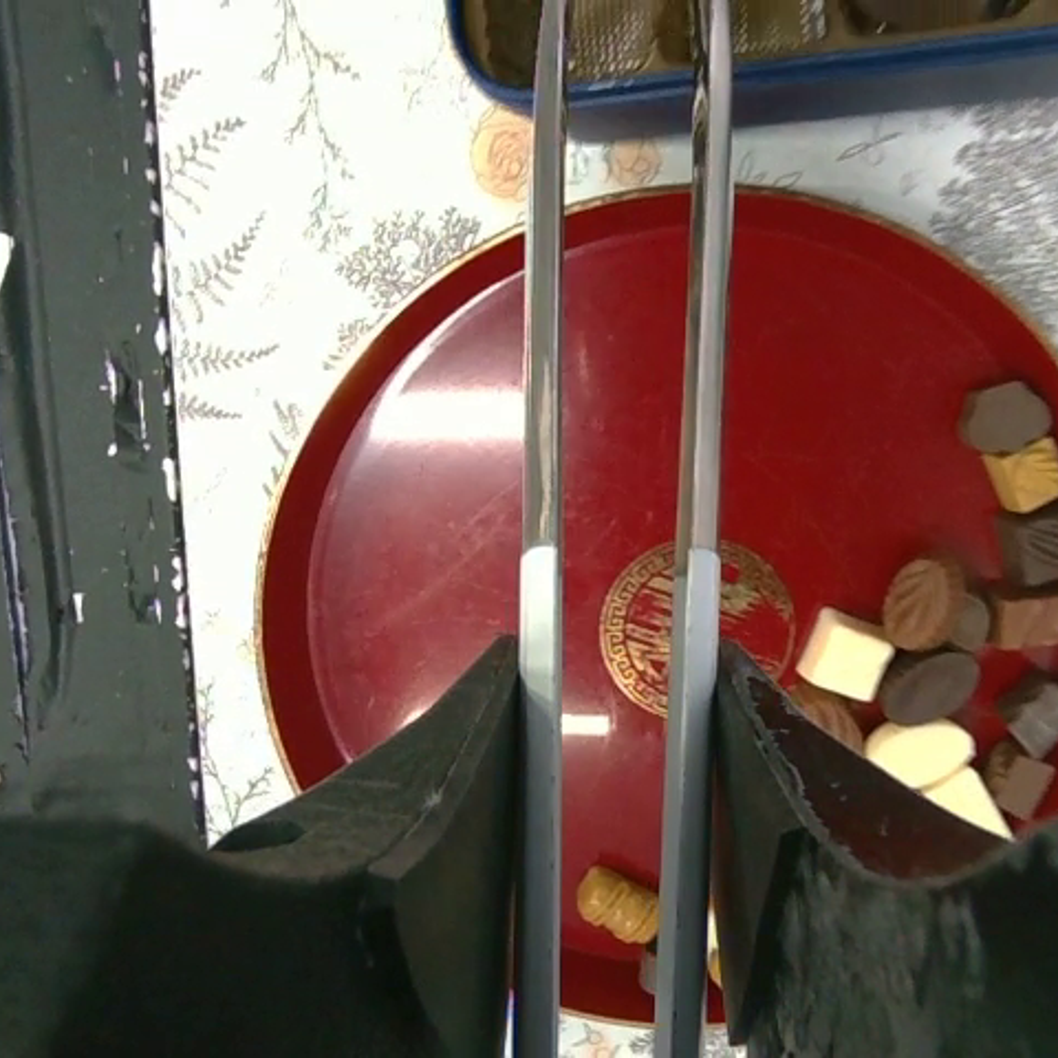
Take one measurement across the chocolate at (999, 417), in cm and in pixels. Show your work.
Physical size ≈ 3.0 cm
Endpoints: (962, 417), (1050, 417)
Apparent size = 1050 - 962 = 88 px
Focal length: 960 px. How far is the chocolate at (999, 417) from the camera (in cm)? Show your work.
Distance from the camera = focal length · physical size / apparent size = 960 · 3.0 / 88 = 32.7 cm
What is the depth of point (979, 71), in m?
0.25
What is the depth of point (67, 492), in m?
0.33
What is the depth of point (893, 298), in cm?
32.2
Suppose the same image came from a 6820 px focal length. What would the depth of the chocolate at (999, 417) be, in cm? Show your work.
Distance from the camera = focal length · physical size / apparent size = 6820 · 3.0 / 88 = 232.5 cm
